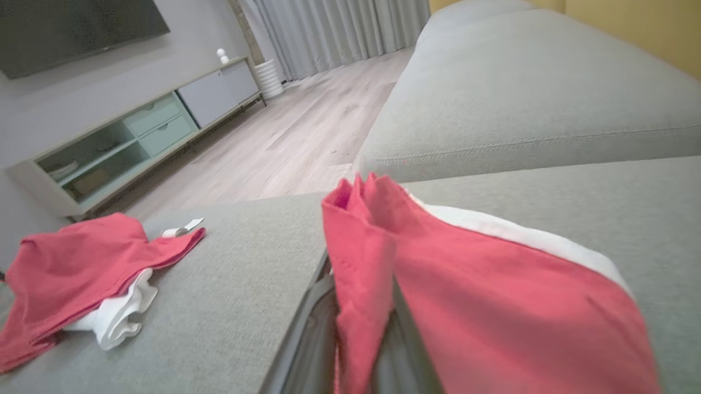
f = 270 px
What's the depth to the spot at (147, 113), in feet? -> 5.9
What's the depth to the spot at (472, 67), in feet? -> 2.0
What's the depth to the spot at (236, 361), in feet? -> 0.6
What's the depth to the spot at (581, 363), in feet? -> 0.4
